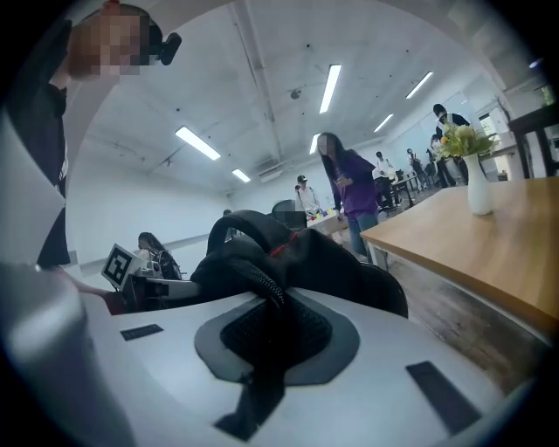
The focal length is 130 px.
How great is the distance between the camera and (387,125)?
4.223m

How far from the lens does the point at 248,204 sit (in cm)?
572.0

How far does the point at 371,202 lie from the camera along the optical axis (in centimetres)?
97.4

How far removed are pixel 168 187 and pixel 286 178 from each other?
4.296m

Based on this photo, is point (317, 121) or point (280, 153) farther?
point (280, 153)

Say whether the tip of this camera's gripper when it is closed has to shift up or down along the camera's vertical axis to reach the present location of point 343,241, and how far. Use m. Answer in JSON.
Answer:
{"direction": "down", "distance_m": 0.374}

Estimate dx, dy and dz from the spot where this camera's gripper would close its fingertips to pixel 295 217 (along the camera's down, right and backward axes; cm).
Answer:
(-10.0, 16.2, -124.0)

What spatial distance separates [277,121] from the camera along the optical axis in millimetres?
3278

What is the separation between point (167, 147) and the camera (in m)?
2.098

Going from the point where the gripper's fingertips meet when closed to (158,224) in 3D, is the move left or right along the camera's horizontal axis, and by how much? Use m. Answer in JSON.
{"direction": "left", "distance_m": 2.601}

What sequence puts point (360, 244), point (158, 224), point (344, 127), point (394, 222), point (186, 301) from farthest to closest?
1. point (344, 127)
2. point (158, 224)
3. point (360, 244)
4. point (394, 222)
5. point (186, 301)

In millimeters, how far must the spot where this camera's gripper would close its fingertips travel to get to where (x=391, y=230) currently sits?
663

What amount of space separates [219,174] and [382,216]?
5285mm

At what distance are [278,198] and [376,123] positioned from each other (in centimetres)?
581.7

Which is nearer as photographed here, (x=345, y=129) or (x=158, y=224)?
(x=158, y=224)

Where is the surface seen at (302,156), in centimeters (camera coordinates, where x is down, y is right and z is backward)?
(-279.7, 93.8, -523.3)

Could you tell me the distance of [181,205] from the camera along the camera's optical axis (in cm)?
306.1

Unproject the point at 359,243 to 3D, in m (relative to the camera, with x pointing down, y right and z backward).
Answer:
(0.200, 0.759, -1.154)

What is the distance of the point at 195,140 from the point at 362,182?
2.560 m

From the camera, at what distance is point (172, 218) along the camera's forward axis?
104.59 inches

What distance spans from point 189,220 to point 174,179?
50.27 inches

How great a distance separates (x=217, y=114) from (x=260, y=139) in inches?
63.77

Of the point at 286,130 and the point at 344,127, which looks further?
the point at 344,127

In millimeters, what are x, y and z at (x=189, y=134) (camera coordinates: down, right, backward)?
(-1419, -1465, -1627)

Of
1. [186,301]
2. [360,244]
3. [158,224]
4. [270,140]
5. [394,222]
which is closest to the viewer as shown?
[186,301]

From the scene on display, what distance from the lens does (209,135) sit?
2521 millimetres

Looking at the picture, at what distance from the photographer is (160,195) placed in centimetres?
246.3
